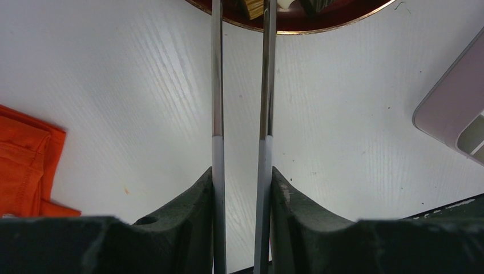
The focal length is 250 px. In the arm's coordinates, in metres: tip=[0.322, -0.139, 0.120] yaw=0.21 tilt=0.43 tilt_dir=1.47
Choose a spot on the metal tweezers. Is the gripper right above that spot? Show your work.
Metal tweezers: pixel (264, 171)
Spot straight below the gripper: (228, 107)
Gap right in the picture ≈ 0.005 m
Gap up in the picture ≈ 0.020 m, ignoring height (the point only appears below the landing spot because of the viewpoint)
Picture right, in the arm's axes = (cos(yaw), sin(yaw)) = (cos(0.21), sin(0.21)) = (0.978, 0.208)
Picture up, in the arm's axes = (-sin(yaw), cos(yaw)) = (-0.208, 0.978)
Move = gap right × picture right + gap up × picture up = 0.005 × (0.978, 0.208) + 0.020 × (-0.208, 0.978) = (0.001, 0.021) m
Target = tip + move = (0.322, -0.139) + (0.001, 0.021) = (0.323, -0.118) m
Distance to move = √(0.001² + 0.021²) = 0.021 m
Lined up (within 0.02 m)? 0.021 ≥ 0.02, so no
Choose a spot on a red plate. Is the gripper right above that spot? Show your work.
Red plate: pixel (345, 11)
Spot straight below the gripper: (228, 107)
Gap right in the picture ≈ 0.100 m
Gap up in the picture ≈ 0.085 m
Picture right, in the arm's axes = (cos(yaw), sin(yaw)) = (cos(0.21), sin(0.21)) = (0.978, 0.208)
Picture up, in the arm's axes = (-sin(yaw), cos(yaw)) = (-0.208, 0.978)
Move = gap right × picture right + gap up × picture up = 0.100 × (0.978, 0.208) + 0.085 × (-0.208, 0.978) = (0.080, 0.104) m
Target = tip + move = (0.322, -0.139) + (0.080, 0.104) = (0.402, -0.035) m
Distance to move = √(0.080² + 0.104²) = 0.131 m
Lined up (within 0.02 m)? 0.131 ≥ 0.02, so no
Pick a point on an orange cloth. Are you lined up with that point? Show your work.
Orange cloth: pixel (31, 138)
Spot straight below the gripper: (228, 107)
Gap right in the picture ≈ -0.172 m
Gap up in the picture ≈ -0.009 m
Picture right, in the arm's axes = (cos(yaw), sin(yaw)) = (cos(0.21), sin(0.21)) = (0.978, 0.208)
Picture up, in the arm's axes = (-sin(yaw), cos(yaw)) = (-0.208, 0.978)
Move = gap right × picture right + gap up × picture up = -0.172 × (0.978, 0.208) + (-0.009) × (-0.208, 0.978) = (-0.166, -0.045) m
Target = tip + move = (0.322, -0.139) + (-0.166, -0.045) = (0.156, -0.184) m
Distance to move = √((-0.166)² + (-0.045)²) = 0.172 m
Lined up (within 0.02 m)? 0.172 ≥ 0.02, so no
